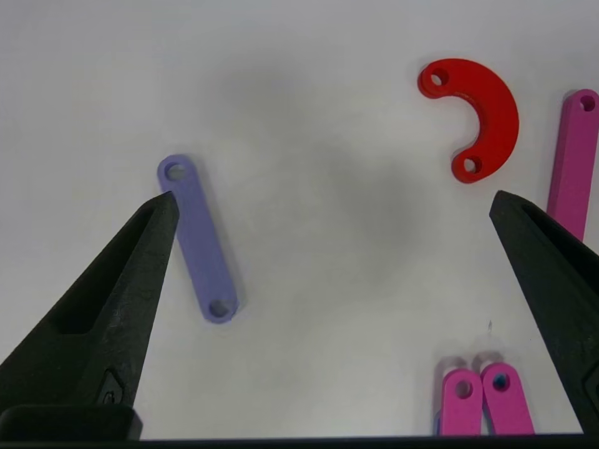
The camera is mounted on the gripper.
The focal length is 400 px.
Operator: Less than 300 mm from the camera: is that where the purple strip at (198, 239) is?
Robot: yes
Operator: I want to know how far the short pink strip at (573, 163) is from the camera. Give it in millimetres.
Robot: approx. 215 mm
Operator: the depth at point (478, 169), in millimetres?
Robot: approx. 215 mm
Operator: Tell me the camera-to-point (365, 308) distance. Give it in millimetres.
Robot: approx. 210 mm
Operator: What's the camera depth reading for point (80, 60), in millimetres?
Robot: approx. 215 mm
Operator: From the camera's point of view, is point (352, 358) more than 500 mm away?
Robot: no
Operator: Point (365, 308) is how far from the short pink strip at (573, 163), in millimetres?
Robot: approx. 139 mm
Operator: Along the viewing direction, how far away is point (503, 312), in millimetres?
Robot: approx. 213 mm
